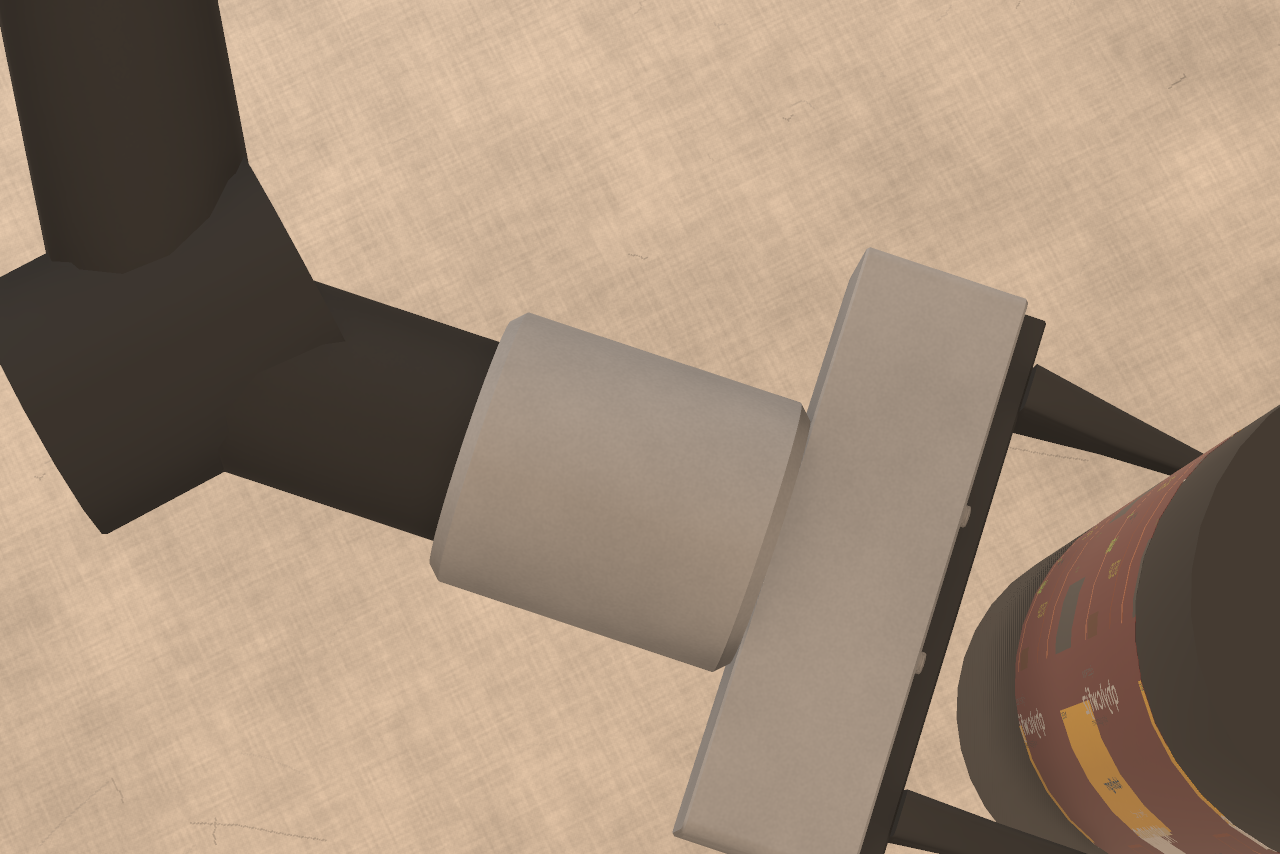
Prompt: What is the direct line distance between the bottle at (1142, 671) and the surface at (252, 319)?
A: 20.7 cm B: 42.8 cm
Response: A: 20.7 cm

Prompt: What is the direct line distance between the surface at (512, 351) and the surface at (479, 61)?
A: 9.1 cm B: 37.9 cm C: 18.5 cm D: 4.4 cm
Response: B: 37.9 cm

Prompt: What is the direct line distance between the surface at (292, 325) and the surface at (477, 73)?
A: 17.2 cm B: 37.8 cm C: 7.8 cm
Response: B: 37.8 cm

